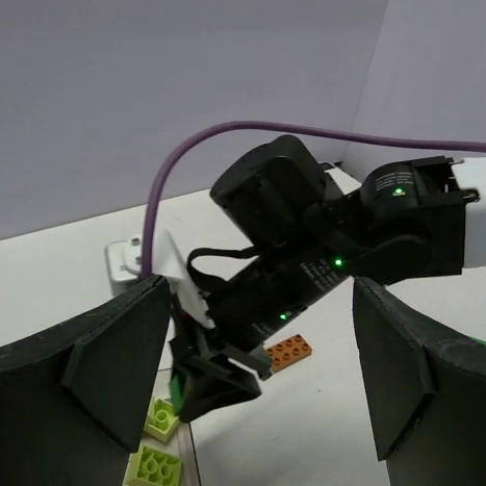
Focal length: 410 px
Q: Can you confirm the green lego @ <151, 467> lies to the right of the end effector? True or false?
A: False.
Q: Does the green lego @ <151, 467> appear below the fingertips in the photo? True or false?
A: True.
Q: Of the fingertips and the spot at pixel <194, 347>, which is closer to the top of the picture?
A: The fingertips.
